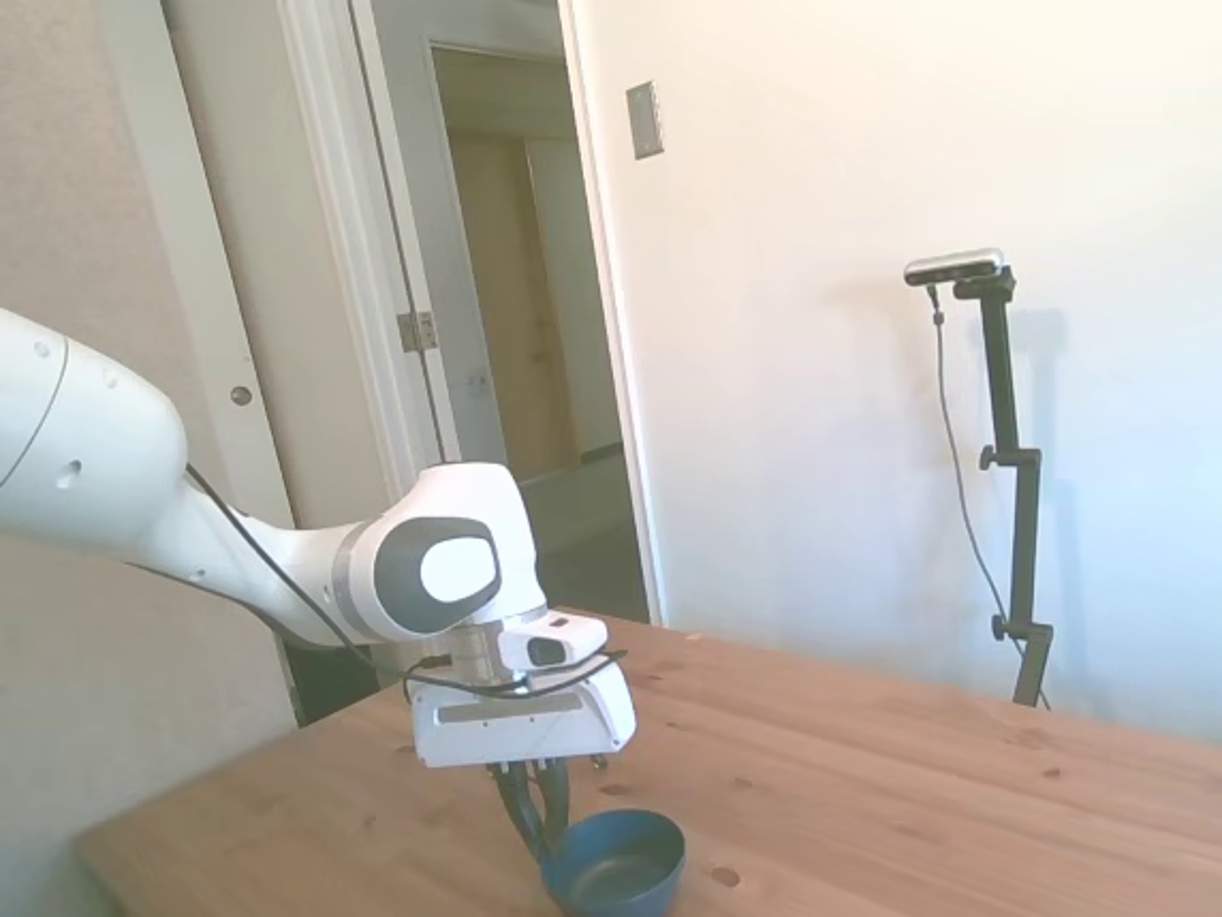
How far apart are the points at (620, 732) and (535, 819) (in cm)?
12.4
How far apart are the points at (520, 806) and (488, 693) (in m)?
0.11
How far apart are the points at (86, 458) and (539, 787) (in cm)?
42.7
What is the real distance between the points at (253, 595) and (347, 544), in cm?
8.3
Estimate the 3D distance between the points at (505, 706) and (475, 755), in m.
0.05
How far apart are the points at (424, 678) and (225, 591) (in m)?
0.19
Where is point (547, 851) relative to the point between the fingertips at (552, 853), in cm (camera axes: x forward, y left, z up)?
-1.2, 0.2, 0.7
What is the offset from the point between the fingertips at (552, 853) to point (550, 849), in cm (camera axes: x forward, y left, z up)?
-1.3, 0.0, 0.9
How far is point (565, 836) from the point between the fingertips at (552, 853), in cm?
1.8
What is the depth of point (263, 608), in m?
0.64
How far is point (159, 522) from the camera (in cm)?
48.6
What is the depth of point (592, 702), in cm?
68.0
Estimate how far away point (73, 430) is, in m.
0.42
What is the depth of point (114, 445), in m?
0.44
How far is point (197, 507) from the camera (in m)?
0.58
